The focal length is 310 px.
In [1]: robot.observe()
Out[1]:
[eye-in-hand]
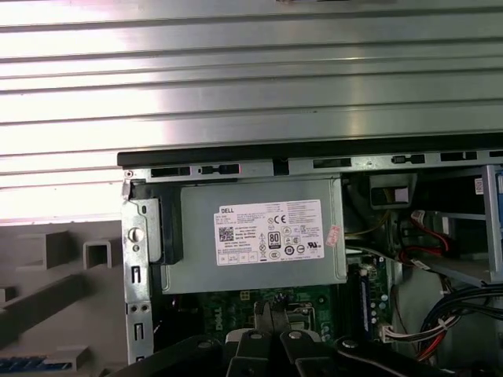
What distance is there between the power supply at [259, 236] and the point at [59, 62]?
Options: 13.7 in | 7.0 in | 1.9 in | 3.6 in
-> 13.7 in
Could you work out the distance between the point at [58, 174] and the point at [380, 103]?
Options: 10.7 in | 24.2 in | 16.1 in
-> 16.1 in
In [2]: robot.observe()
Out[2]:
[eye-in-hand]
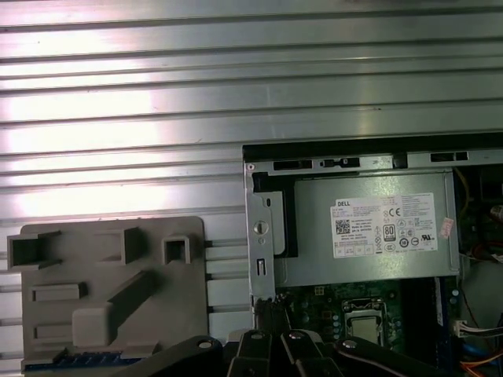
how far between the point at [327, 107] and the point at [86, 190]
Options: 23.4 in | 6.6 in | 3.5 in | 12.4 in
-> 12.4 in
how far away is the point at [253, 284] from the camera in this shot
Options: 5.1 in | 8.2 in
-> 8.2 in
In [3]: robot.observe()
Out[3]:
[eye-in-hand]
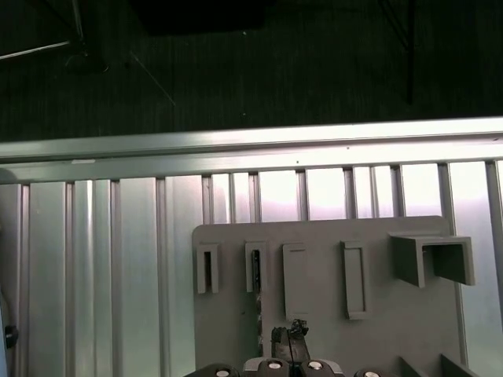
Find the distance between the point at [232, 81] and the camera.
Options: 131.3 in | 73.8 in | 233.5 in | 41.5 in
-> 41.5 in
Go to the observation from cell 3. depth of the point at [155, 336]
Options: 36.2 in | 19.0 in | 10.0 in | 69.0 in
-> 10.0 in
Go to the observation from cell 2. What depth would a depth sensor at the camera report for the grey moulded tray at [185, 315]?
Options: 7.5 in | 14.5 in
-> 14.5 in
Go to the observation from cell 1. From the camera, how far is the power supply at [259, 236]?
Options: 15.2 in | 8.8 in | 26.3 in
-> 8.8 in
